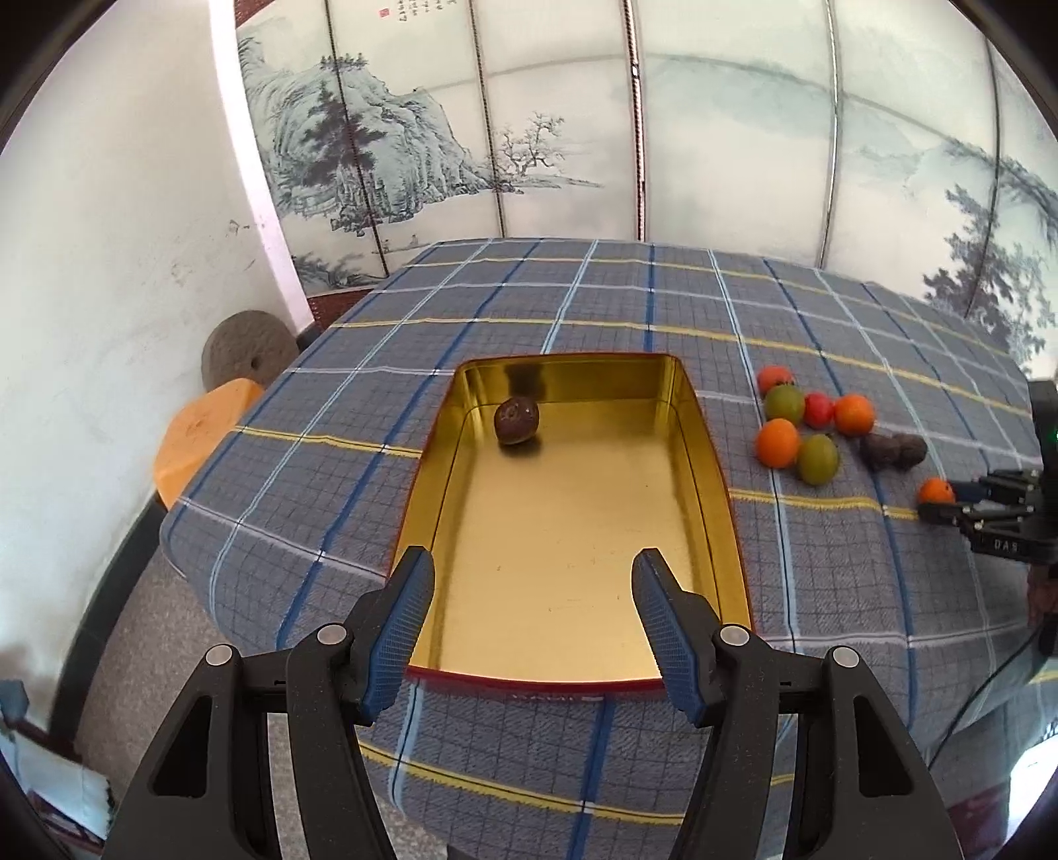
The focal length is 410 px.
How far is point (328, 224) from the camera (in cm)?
128.5
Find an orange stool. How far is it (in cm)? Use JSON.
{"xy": [203, 422], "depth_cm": 70.9}
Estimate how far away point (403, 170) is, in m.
1.090
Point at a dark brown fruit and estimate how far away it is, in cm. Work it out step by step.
Pixel: (516, 422)
Edge pixels: (516, 395), (516, 444)
Span in the image = 444 - 395 = 49 px
True span ≈ 3.7 cm
Distance = focal length · true span / span in the image = 410 · 3.7 / 49 = 31.0 cm
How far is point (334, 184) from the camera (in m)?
1.150
